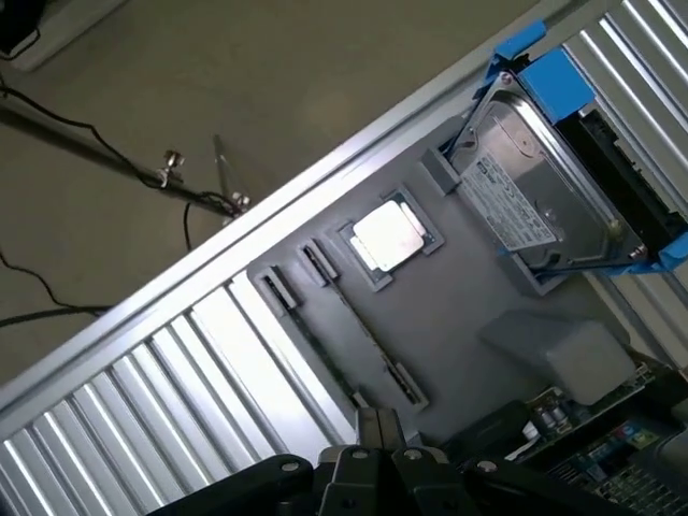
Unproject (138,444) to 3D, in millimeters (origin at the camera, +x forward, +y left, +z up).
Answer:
(335, 164, -145)

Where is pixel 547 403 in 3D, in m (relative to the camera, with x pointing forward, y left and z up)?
(0.252, -0.123, -0.084)

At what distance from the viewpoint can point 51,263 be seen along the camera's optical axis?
122.0cm

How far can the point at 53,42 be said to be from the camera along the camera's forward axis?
1256mm

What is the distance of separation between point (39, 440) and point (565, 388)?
38.9cm

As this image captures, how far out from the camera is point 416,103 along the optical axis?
0.334m

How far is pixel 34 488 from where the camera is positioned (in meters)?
0.338

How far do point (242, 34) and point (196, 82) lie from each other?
197 millimetres

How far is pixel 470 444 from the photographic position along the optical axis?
25.8 cm

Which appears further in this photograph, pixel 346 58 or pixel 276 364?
pixel 346 58

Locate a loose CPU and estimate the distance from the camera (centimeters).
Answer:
[387, 235], 31.0 centimeters

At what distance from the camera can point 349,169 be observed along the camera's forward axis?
339 mm

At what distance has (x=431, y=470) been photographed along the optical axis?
10.0 centimetres

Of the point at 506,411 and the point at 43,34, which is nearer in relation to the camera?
the point at 506,411

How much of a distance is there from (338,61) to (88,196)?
0.825 m

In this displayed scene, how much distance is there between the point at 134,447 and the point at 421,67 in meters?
1.175

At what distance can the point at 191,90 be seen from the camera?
1.244m

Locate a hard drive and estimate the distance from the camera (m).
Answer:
(538, 199), 0.212 m

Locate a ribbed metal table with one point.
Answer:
[162, 377]

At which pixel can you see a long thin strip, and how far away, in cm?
(361, 321), 31.2 cm

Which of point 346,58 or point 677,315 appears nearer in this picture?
point 677,315
